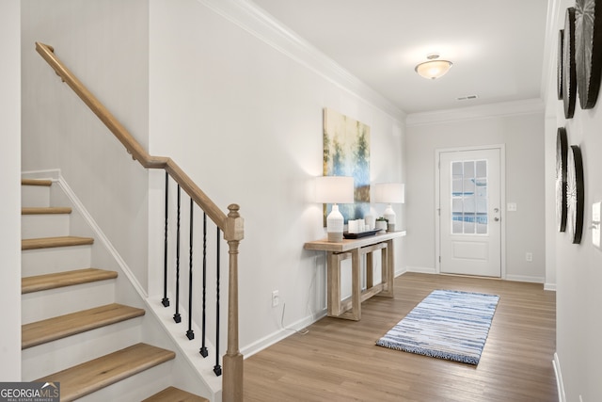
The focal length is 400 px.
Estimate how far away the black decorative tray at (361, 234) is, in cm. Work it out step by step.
Opposite edges: (343, 235), (379, 231)
Actual size ≈ 37.8 cm
Size in the image = √((379 - 343)² + (235 - 231)²) = 36 px
Depth = focal length · actual size / size in the image = 400 · 37.8 / 36 = 420.0 cm
